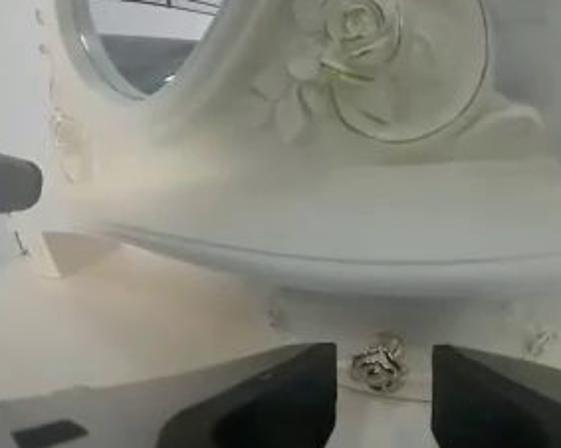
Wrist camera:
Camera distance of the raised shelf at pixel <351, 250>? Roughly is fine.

approx. 99 mm

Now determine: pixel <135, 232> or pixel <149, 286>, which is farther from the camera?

pixel <149, 286>

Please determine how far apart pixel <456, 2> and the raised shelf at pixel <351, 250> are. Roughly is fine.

approx. 164 mm

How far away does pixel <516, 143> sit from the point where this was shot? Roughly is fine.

approx. 145 mm

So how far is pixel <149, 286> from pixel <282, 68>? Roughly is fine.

approx. 272 mm

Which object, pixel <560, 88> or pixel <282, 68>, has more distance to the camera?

pixel <282, 68>

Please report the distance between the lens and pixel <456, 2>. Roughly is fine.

approx. 129 mm

